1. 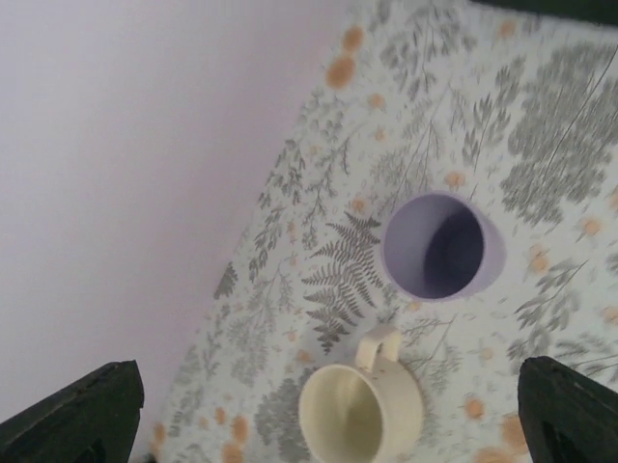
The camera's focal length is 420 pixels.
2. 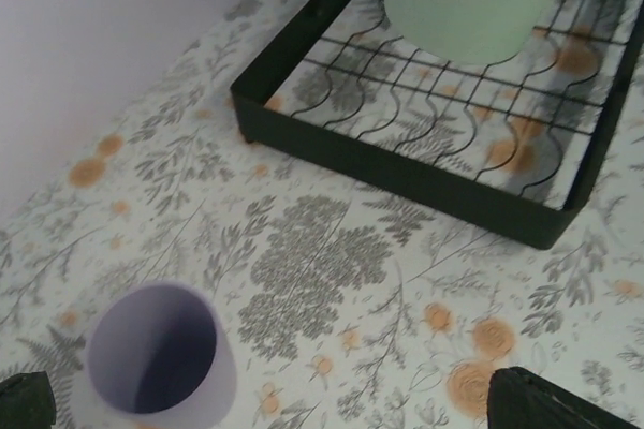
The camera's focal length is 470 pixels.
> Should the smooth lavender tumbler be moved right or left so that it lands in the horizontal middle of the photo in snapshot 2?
right
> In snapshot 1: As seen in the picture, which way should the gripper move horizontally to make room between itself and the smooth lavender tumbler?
left
